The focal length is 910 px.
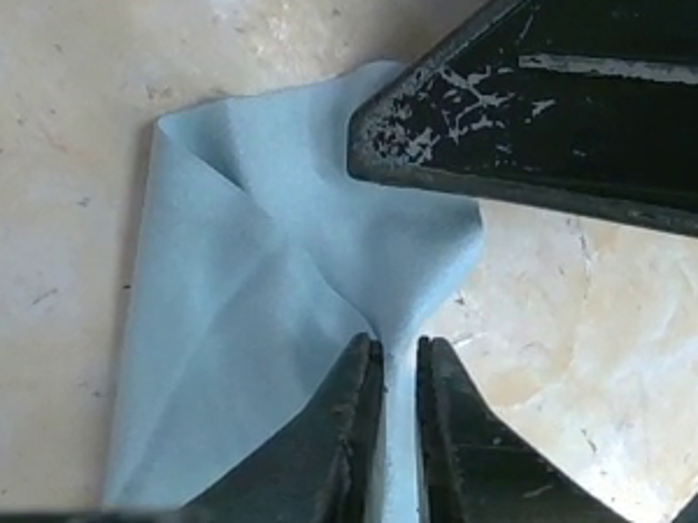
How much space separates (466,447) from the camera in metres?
0.098

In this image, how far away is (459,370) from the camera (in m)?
0.130

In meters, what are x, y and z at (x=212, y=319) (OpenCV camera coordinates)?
(-0.025, 0.010, 0.167)

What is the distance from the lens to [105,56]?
15.8cm

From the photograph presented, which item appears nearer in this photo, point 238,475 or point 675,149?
point 238,475

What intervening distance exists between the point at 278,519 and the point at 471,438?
2.9 centimetres

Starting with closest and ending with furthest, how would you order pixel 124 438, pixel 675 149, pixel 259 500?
1. pixel 259 500
2. pixel 675 149
3. pixel 124 438

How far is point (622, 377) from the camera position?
202 mm

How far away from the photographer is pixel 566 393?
0.197 metres

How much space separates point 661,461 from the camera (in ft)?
0.683

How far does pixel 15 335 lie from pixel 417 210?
3.00 inches

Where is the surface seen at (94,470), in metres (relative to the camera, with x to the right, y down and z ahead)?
(-0.045, 0.037, 0.163)

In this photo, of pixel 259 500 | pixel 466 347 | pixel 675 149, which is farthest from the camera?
pixel 466 347

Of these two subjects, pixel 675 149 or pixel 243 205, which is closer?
pixel 675 149

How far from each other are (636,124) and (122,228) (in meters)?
0.089

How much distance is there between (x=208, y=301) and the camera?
0.166 m

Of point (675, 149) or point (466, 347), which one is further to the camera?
point (466, 347)

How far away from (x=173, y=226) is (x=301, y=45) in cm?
4.1

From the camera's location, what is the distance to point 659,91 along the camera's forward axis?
0.141m

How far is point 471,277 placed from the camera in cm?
18.6

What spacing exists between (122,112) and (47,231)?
0.024 metres

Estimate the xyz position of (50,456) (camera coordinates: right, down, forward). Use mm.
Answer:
(-52, 34, 160)

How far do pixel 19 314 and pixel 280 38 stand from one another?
0.220 ft
